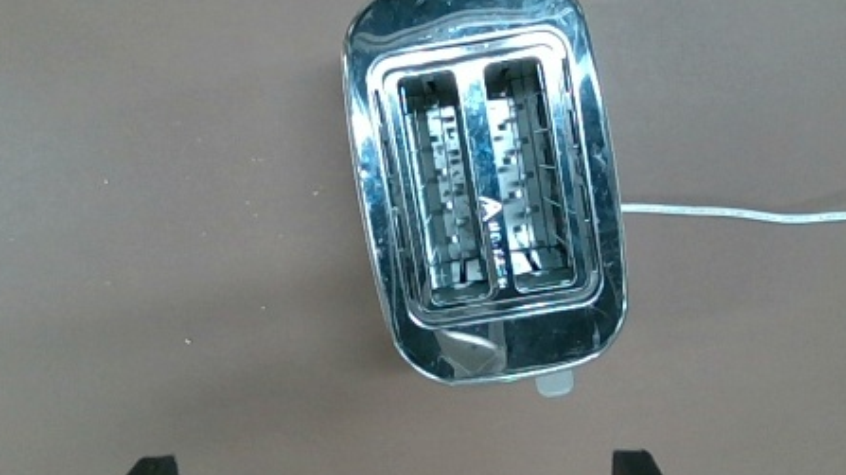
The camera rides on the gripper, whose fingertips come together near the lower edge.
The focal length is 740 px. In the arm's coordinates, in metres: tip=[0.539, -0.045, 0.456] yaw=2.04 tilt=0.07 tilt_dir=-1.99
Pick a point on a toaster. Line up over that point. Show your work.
Toaster: at (485, 199)
Going straight down, the gripper lands at: (448, 258)
Gap right in the picture ~ 0.025 m
Gap up in the picture ~ 0.042 m
Picture right, in the arm's axes = (cos(yaw), sin(yaw)) = (cos(2.04), sin(2.04)) = (-0.452, 0.892)
Picture up, in the arm's axes = (-sin(yaw), cos(yaw)) = (-0.892, -0.452)
Move = gap right * picture right + gap up * picture up = 0.025 * (-0.452, 0.892) + 0.042 * (-0.892, -0.452) = (-0.049, 0.003) m
New position = tip + move = (0.539, -0.045) + (-0.049, 0.003) = (0.490, -0.042) m
Distance to move = sqrt((-0.049)**2 + 0.003**2) = 0.049 m
Already lined up (within 0.02 m)? 0.049 >= 0.02, so no
